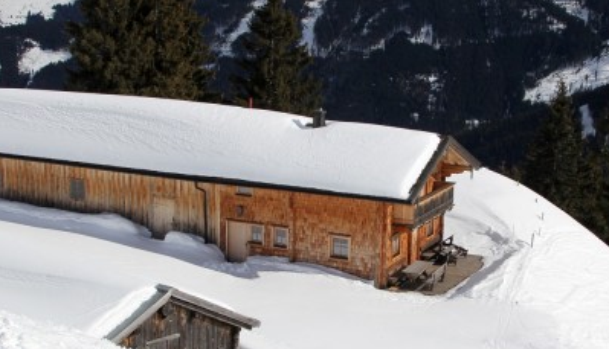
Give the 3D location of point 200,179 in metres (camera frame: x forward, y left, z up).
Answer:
(31.45, 3.45, -0.16)

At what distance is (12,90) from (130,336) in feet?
74.2

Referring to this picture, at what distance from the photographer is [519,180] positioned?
5461cm

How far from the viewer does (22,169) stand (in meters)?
34.8

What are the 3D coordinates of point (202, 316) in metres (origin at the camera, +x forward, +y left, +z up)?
(21.57, 2.35, -3.27)

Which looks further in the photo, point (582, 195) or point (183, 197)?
point (582, 195)

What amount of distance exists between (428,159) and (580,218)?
17.7 m

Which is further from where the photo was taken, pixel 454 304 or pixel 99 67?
pixel 99 67

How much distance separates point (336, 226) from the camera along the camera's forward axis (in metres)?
30.2

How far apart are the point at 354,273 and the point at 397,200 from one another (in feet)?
10.1

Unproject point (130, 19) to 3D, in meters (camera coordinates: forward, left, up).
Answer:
(47.18, 8.58, 7.69)

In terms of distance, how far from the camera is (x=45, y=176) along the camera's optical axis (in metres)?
34.4

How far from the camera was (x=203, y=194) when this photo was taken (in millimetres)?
31869

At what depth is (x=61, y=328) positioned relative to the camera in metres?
18.6

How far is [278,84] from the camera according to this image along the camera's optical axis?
49401 millimetres

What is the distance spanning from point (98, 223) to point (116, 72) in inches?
580

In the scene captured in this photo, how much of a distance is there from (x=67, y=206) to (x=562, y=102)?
27.9m

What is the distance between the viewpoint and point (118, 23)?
46.4m

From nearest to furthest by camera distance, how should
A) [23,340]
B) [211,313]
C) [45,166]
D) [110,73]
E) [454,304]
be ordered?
[23,340], [211,313], [454,304], [45,166], [110,73]

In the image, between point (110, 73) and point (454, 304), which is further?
point (110, 73)

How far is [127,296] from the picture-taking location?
69.2 feet

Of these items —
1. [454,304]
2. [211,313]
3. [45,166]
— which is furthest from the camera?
[45,166]

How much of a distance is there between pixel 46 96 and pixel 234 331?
1875 cm
